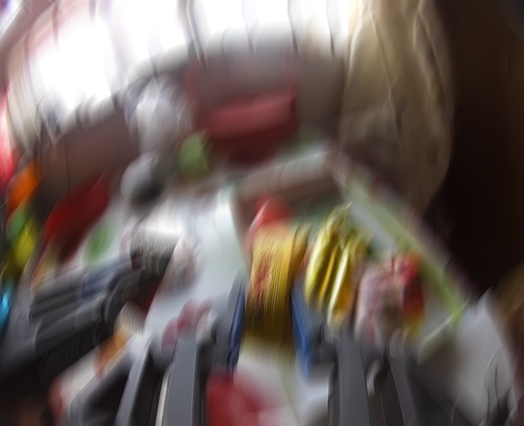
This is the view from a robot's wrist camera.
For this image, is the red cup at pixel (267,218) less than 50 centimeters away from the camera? Yes.
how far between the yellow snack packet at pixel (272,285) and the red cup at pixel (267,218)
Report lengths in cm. About 11.7 centimeters.
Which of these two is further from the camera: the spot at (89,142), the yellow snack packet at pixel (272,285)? The spot at (89,142).
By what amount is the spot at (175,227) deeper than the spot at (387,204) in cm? About 5.3 centimeters.
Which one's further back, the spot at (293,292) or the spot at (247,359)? The spot at (247,359).
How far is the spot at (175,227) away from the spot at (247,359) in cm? About 21.8 centimeters.
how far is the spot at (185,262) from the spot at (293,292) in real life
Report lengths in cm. About 18.2 centimeters.
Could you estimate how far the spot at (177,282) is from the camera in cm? About 22.6 centimeters.
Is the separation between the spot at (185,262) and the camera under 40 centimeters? Yes.
